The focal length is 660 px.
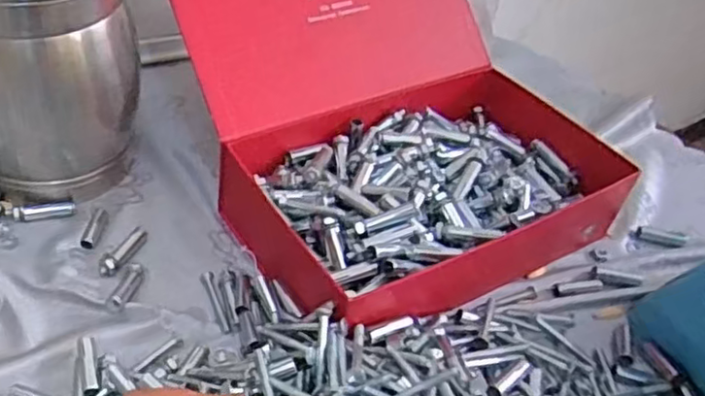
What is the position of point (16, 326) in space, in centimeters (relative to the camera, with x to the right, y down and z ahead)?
(-24.3, 9.3, 44.8)

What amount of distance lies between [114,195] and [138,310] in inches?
5.28

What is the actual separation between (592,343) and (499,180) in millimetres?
146

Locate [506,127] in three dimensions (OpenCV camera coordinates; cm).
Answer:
(14.4, -6.8, 67.3)

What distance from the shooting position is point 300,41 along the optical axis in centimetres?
57.8

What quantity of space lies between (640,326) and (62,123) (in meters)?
0.49

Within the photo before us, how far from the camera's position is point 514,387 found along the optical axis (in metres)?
0.47

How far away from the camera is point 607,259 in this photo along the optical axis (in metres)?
0.61

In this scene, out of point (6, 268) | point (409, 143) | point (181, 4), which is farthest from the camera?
point (409, 143)

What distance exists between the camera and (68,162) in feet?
1.78

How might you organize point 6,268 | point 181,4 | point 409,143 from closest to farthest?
point 6,268
point 181,4
point 409,143

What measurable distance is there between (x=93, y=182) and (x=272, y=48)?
198 millimetres

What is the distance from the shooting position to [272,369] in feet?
1.37

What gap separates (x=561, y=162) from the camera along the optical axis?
0.63m

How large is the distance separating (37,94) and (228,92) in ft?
0.49

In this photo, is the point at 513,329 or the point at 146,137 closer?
the point at 513,329

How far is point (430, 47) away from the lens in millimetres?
637

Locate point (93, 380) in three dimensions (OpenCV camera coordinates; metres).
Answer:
(-0.170, 0.120, 0.414)

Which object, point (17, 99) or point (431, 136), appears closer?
point (17, 99)

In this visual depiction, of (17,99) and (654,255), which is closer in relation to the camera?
(17,99)

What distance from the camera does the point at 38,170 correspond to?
532 millimetres

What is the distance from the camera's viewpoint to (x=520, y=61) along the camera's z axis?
86.5cm

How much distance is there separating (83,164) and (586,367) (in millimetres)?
429
